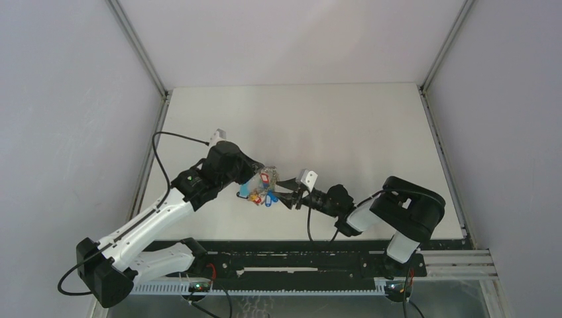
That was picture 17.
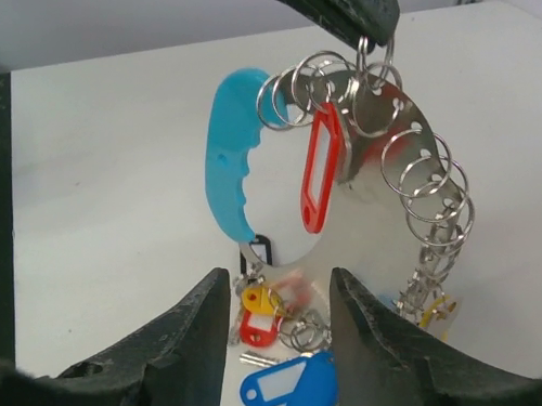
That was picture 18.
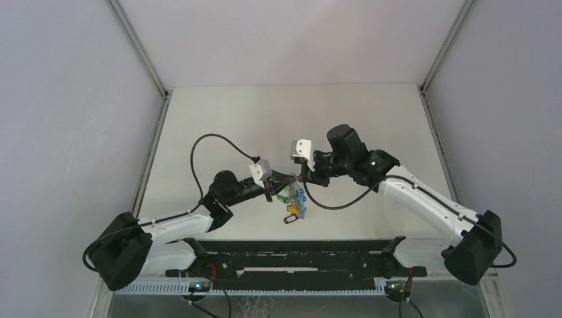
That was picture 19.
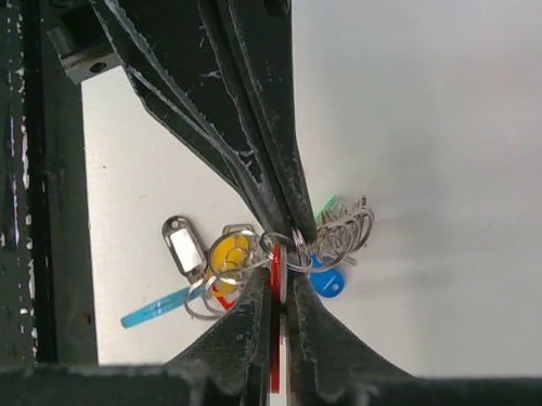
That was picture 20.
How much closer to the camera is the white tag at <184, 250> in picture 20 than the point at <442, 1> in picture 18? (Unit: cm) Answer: 42.6
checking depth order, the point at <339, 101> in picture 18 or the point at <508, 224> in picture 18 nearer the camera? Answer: point at <339, 101> in picture 18
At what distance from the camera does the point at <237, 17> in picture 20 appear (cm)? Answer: 11.7
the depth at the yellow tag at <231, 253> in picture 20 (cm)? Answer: 34.2
